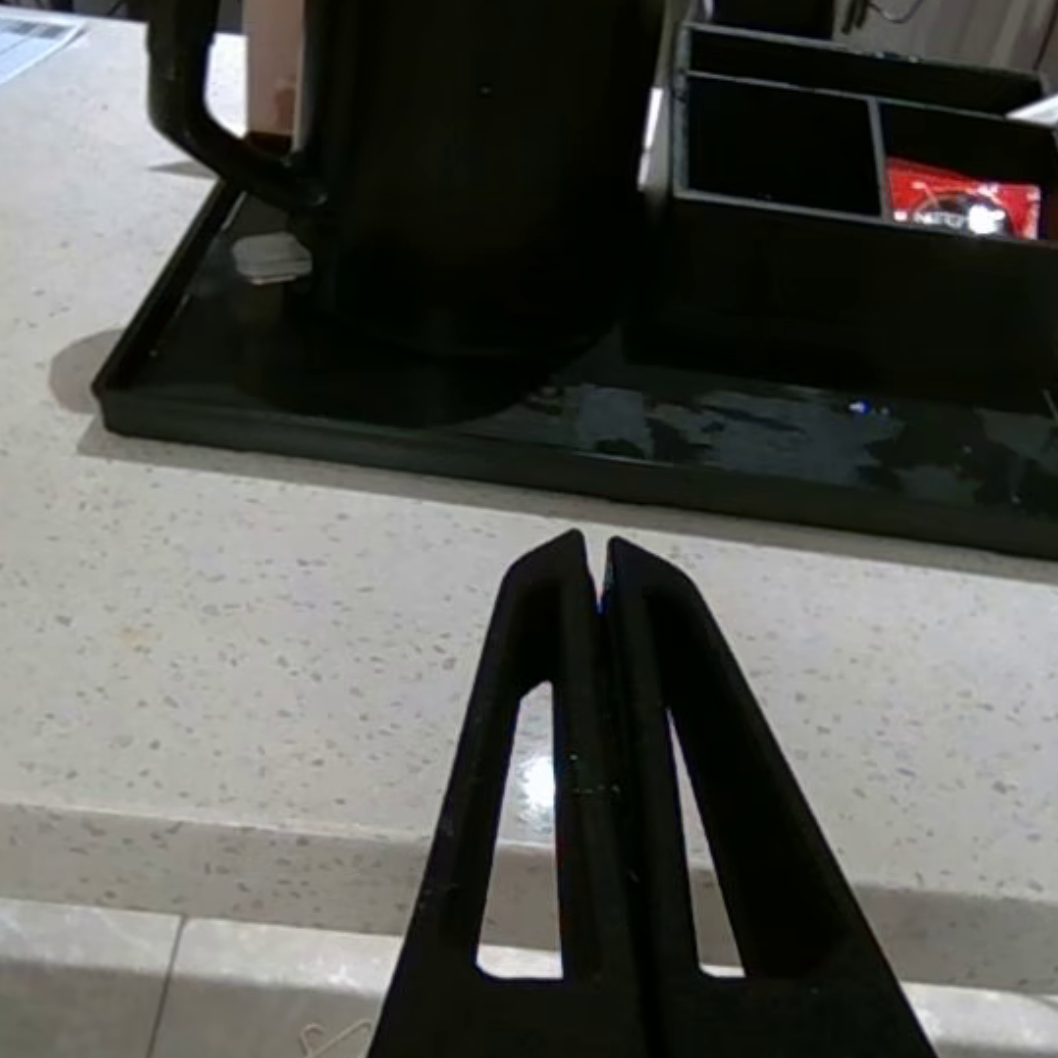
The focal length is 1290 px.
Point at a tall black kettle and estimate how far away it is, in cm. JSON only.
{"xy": [479, 26], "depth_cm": 40.7}
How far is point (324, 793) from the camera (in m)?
0.31
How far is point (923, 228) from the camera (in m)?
0.48
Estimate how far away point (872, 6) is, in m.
1.72
